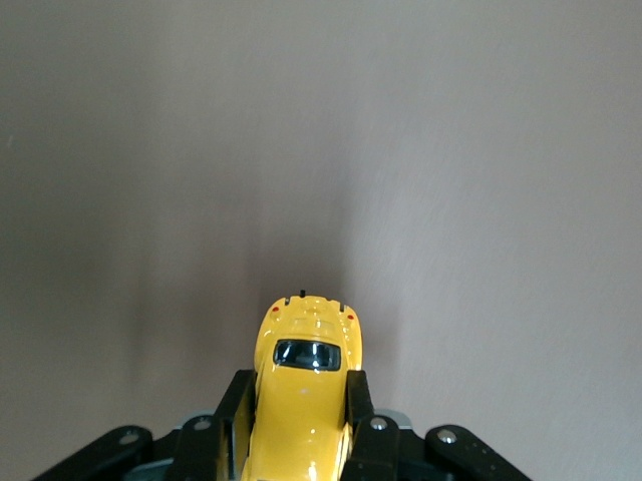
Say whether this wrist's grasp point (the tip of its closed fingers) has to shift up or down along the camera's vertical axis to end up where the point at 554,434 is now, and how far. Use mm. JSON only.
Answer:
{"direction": "down", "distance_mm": 32}

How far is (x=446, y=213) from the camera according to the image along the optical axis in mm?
195

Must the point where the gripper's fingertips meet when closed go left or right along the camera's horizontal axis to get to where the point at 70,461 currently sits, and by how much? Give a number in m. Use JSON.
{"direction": "left", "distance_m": 0.055}

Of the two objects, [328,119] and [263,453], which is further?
[328,119]

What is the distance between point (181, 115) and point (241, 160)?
38 mm

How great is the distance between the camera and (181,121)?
194 millimetres

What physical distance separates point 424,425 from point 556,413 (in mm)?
65

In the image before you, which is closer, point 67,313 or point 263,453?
point 263,453

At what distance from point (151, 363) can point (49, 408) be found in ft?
0.183

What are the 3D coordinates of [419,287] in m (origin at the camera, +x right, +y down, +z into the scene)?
(0.048, 0.021, 0.194)

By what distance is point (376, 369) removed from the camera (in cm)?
19.3

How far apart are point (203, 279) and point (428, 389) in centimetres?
12.5

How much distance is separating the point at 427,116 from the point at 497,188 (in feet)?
0.165

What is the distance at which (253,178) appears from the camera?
19.4 cm

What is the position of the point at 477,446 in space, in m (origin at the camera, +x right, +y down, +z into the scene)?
(0.041, 0.054, 0.103)

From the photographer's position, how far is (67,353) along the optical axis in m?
0.191

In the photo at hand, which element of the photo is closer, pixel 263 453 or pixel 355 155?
pixel 263 453

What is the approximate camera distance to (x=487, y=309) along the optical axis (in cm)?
19.3

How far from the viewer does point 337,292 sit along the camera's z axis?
0.193m

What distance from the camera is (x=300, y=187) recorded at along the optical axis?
0.194 meters

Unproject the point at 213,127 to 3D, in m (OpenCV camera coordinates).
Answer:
(-0.056, -0.059, 0.194)

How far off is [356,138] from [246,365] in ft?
0.412

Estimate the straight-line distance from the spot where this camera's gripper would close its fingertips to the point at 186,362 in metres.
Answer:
0.064

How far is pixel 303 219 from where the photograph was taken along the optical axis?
0.194 metres

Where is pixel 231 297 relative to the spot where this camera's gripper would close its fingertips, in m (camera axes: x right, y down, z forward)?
(-0.036, -0.036, 0.028)
